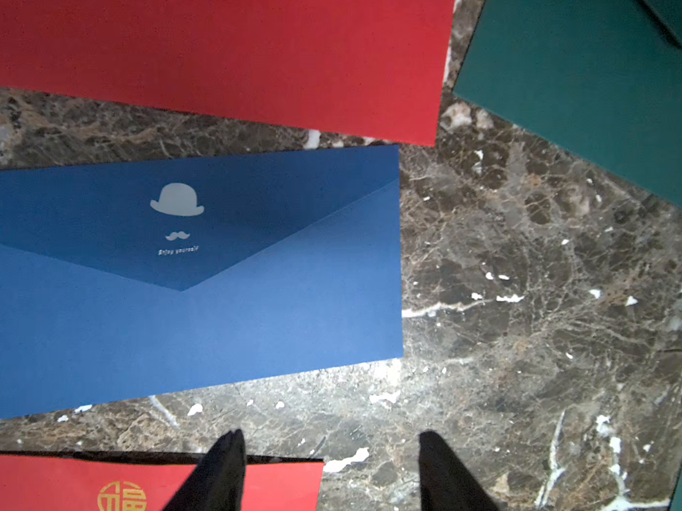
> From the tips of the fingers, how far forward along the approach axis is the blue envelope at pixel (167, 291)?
The fingertips would draw level with the blue envelope at pixel (167, 291) after a forward move of 78mm.
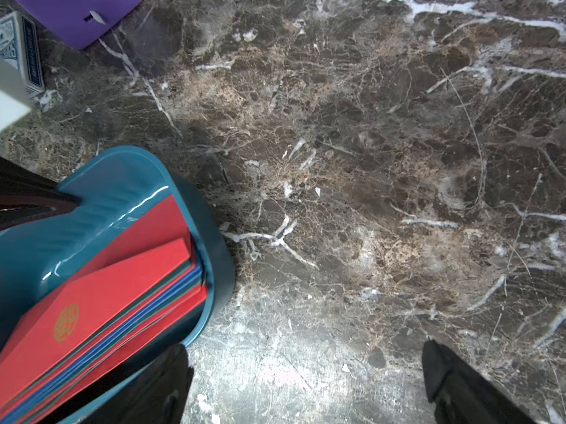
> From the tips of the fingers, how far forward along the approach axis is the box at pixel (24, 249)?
The fingertips would draw level with the box at pixel (24, 249) after a forward move of 129mm.
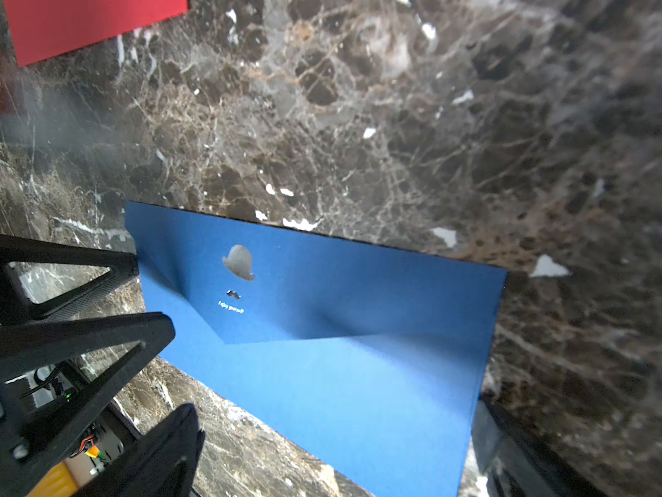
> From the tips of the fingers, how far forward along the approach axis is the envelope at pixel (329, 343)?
The fingertips would draw level with the envelope at pixel (329, 343) after a forward move of 31mm.
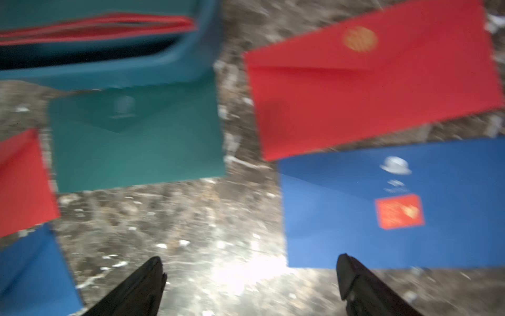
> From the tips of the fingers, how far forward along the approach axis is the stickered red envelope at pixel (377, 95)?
The fingertips would draw level with the stickered red envelope at pixel (377, 95) after a forward move of 123mm.
